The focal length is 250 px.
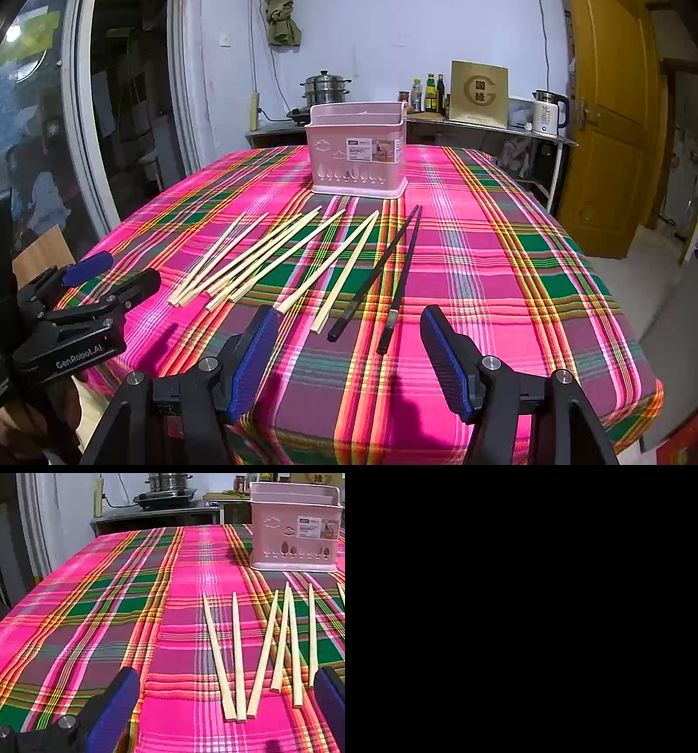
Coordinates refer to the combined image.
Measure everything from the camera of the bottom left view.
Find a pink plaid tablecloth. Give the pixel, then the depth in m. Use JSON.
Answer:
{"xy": [113, 614], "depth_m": 0.313}

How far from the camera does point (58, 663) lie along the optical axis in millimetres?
237

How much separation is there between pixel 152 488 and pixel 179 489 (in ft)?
0.531

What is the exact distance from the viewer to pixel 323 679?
0.307 feet

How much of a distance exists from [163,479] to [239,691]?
1.414 metres

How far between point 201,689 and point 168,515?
3.990 feet

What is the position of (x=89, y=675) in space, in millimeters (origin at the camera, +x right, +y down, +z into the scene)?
(-76, 56, 217)

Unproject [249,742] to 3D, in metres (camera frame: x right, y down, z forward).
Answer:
(0.045, 0.083, 0.141)

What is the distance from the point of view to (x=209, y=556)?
1.521ft

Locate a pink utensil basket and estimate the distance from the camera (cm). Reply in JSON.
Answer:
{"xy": [293, 533], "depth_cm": 33.7}

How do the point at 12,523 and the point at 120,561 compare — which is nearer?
the point at 120,561

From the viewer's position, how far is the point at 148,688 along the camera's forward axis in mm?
196

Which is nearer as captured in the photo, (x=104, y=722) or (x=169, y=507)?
(x=104, y=722)

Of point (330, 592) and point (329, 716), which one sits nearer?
point (329, 716)

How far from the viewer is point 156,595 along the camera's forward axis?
341 millimetres

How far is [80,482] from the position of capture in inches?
46.53

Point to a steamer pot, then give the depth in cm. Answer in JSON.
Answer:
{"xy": [169, 476], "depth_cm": 131.4}

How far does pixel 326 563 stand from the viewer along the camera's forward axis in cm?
34.4

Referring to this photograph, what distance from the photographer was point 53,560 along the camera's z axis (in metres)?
1.184

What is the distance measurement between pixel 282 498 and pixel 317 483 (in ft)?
3.323
